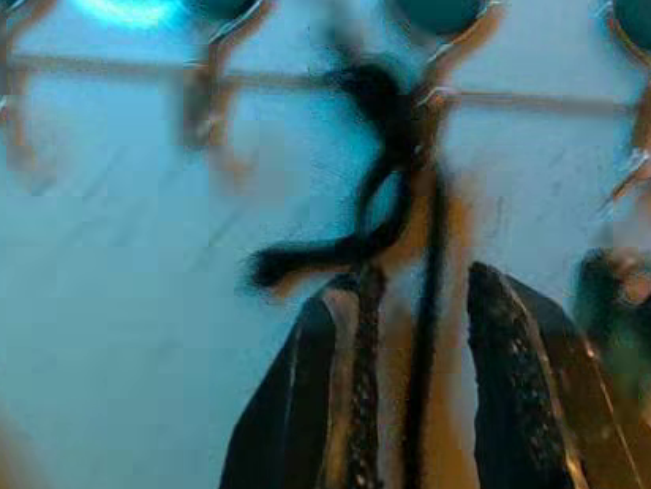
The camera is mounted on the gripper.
Q: I need to know which of the spot at (558, 345) and the spot at (86, 252) is farther from the camera.
(A) the spot at (558, 345)
(B) the spot at (86, 252)
A: (B) the spot at (86, 252)
Q: Tell me the distance from the viewpoint to the spot at (421, 418).
(A) 7 centimetres
(B) 12 centimetres
(C) 22 centimetres
A: (B) 12 centimetres
Q: farther from camera: the spot at (523, 363) or the spot at (247, 291)?
(A) the spot at (247, 291)
(B) the spot at (523, 363)
A: (A) the spot at (247, 291)
